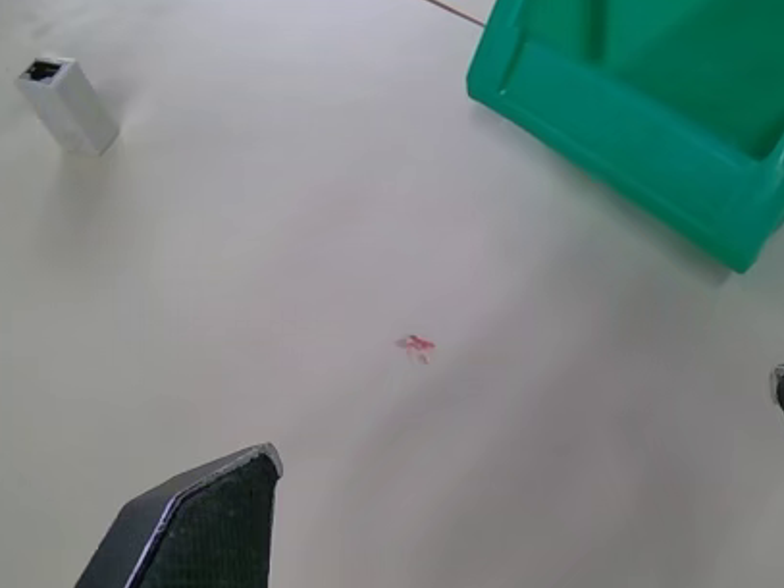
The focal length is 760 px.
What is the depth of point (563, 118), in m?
0.242
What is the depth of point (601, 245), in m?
0.250
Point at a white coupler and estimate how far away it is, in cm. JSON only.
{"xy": [70, 105], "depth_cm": 29.4}
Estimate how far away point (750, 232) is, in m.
0.205
